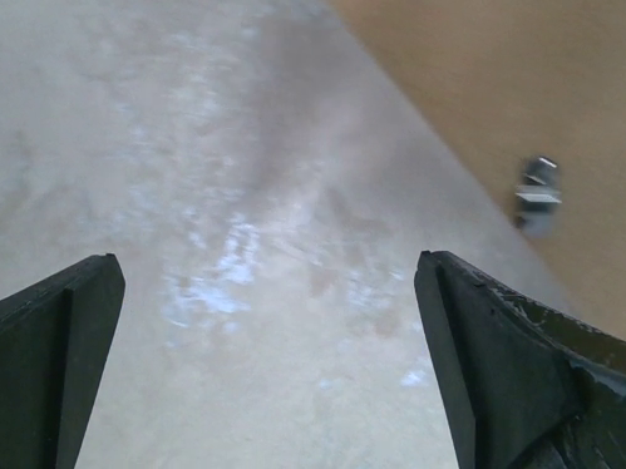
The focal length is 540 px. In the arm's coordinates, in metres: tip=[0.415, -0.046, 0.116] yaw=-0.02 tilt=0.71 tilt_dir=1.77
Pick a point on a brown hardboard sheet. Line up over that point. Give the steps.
Brown hardboard sheet: at (581, 4)
Spot straight below the gripper: (320, 197)
Error right in the image: about 0.104 m
Error up in the image: about 0.083 m
Image right, in the arm's axes = (cos(yaw), sin(yaw)) = (cos(-0.02), sin(-0.02)) = (1.000, -0.020)
Image up, in the arm's axes = (-sin(yaw), cos(yaw)) = (0.020, 1.000)
Move = error right * image right + error up * image up = 0.104 * (1.000, -0.020) + 0.083 * (0.020, 1.000) = (0.106, 0.081) m
Goal = tip + move = (0.415, -0.046) + (0.106, 0.081) = (0.521, 0.035) m
Distance to move = sqrt(0.106^2 + 0.081^2) = 0.133 m
Lined up already (within 0.02 m)? 0.133 >= 0.02, so no
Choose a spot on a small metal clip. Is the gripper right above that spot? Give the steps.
Small metal clip: at (536, 189)
Spot straight below the gripper: (320, 197)
Error right in the image: about 0.093 m
Error up in the image: about 0.007 m
Image right, in the arm's axes = (cos(yaw), sin(yaw)) = (cos(-0.02), sin(-0.02)) = (1.000, -0.020)
Image up, in the arm's axes = (-sin(yaw), cos(yaw)) = (0.020, 1.000)
Move = error right * image right + error up * image up = 0.093 * (1.000, -0.020) + 0.007 * (0.020, 1.000) = (0.093, 0.005) m
Goal = tip + move = (0.415, -0.046) + (0.093, 0.005) = (0.508, -0.041) m
Distance to move = sqrt(0.093^2 + 0.005^2) = 0.093 m
Lined up (within 0.02 m)? 0.093 >= 0.02, so no
